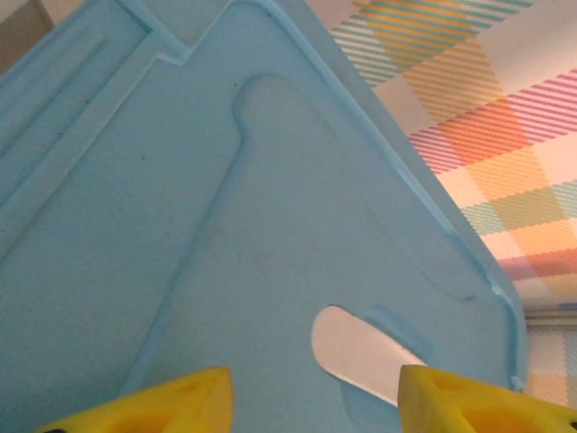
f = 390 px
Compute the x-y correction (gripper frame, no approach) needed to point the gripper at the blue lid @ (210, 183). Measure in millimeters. left by 30 mm; up by 37 mm
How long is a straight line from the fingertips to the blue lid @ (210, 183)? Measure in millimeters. 63 mm
